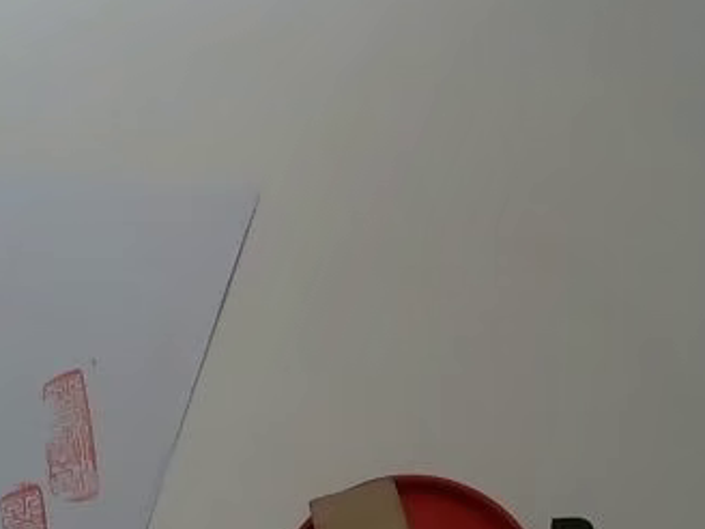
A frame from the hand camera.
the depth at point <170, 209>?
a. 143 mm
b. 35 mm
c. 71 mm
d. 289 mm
d

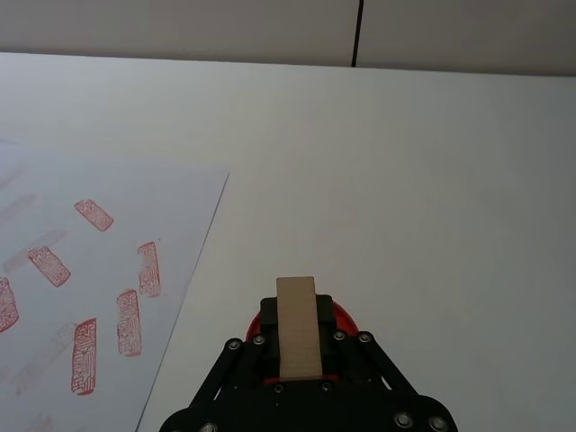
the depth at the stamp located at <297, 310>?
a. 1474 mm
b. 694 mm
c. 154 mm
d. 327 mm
c

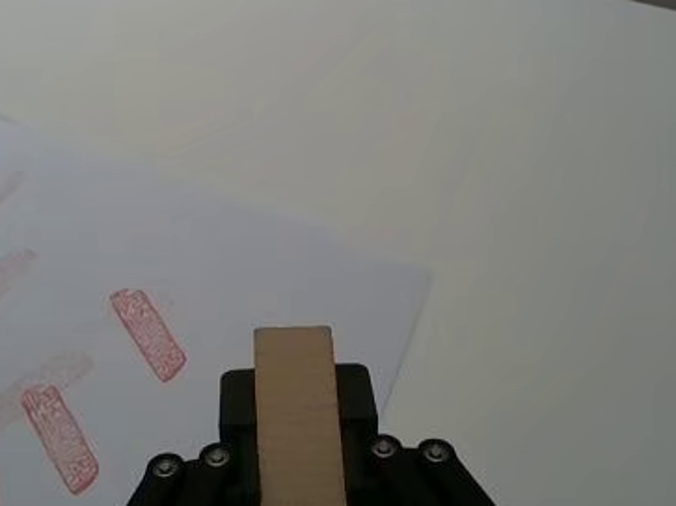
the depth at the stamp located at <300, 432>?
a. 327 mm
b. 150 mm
b

